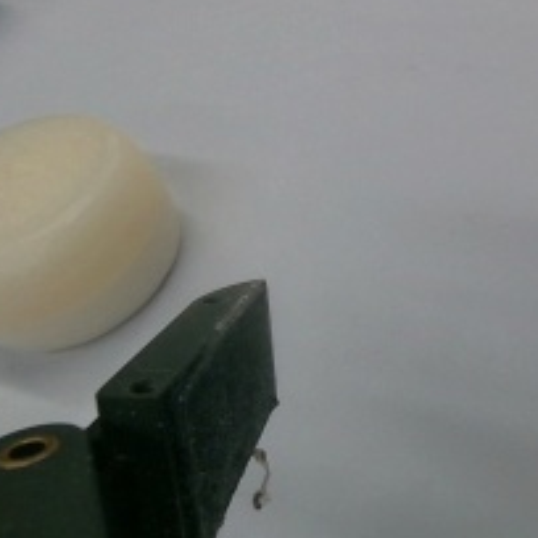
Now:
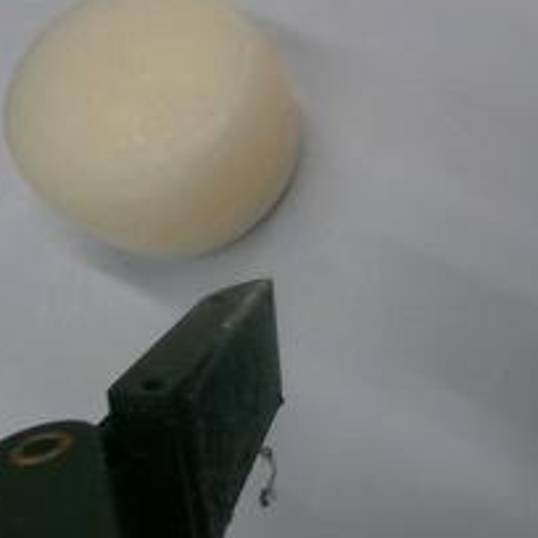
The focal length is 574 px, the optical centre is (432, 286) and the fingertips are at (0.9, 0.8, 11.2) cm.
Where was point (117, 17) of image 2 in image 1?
[6, 143]
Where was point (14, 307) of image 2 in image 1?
out of view
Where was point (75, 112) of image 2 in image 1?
out of view
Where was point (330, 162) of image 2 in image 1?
[211, 249]
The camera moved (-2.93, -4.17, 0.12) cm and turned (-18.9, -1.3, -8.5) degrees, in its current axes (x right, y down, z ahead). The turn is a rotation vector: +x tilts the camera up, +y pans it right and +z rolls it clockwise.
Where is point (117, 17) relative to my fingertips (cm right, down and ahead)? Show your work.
In image 1: (6, 143)
Lens distortion: small
Corrected for the turn = (6, 143) rotated by (18.9, 1.3, 8.5) degrees = (-2, -156)
Shift in y = -156 - 17 = -173 px
Pixels from centre = -156 - 286 = -442 px
Depth = (focal length × move down - pixels from centre × move ahead) / shift = (574 × (-4.17) - (-442) × 0.12) / (-173) = (-2393.58 - (-53.04)) / (-173) = -2340.54 / (-173) = 13.5 cm
Right of the camera = (x - centre x) × depth / focal length = (117 - 432) × 13.5 / 574 = -7.4 cm
Down from the camera = (y - centre y) × depth / focal length = (17 - 286) × 13.5 / 574 = -6.3 cm
Offset = (right, down, depth) - fingertips = (-7.4, -6.3, 13.5) - (0.9, 0.8, 11.2) = (-8.3, -7.1, 2.3) cm
If I closed now, would that point be between the fingertips? no
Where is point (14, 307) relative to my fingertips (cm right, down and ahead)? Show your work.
In image 1: out of view, so can't triangulate
Depth by eye ≈ 15.9 cm
Right of the camera = (x - centre x) × depth / focal length = (14 - 432) × 15.9 / 574 = -11.6 cm
Down from the camera = (y - centre y) × depth / focal length = (307 - 286) × 15.9 / 574 = 0.6 cm
Offset = (right, down, depth) - fingertips = (-11.6, 0.6, 15.9) - (0.9, 0.8, 11.2) = (-12.5, -0.2, 4.7) cm
If I closed now, would that point be between the fingertips? no
